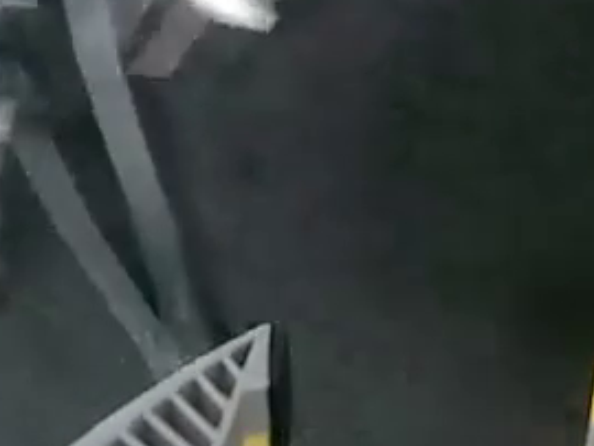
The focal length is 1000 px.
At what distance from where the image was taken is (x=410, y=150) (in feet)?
0.487

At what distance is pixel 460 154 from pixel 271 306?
3.9 centimetres

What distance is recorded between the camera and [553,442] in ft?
0.462

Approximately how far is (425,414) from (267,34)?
64 mm

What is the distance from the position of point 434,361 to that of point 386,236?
0.065 feet

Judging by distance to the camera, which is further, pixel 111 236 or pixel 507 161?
pixel 111 236

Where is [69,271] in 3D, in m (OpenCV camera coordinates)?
(-0.040, 0.008, 0.177)

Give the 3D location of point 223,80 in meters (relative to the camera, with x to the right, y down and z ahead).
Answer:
(-0.012, -0.023, 0.162)

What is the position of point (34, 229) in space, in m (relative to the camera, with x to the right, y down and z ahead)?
(-0.047, 0.001, 0.180)

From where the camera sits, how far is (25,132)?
17.9 cm

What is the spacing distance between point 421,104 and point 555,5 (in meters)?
0.024

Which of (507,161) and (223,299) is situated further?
(223,299)

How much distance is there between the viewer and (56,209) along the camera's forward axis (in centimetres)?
17.7

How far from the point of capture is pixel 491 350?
0.144 meters

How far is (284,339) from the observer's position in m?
0.158

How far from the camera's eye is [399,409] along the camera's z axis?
151 millimetres

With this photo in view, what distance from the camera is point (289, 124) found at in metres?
0.157

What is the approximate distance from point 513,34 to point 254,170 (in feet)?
0.151

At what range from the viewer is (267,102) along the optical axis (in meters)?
0.158

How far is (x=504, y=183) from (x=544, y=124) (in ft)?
0.033
